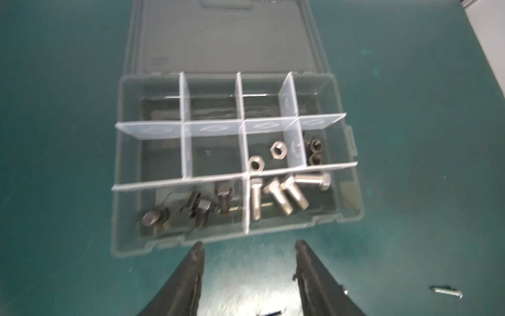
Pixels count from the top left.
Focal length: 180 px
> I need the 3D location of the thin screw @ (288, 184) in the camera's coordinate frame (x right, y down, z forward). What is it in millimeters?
[54, 42, 247]
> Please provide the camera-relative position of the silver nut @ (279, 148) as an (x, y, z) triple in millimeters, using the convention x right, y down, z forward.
[47, -6, 276]
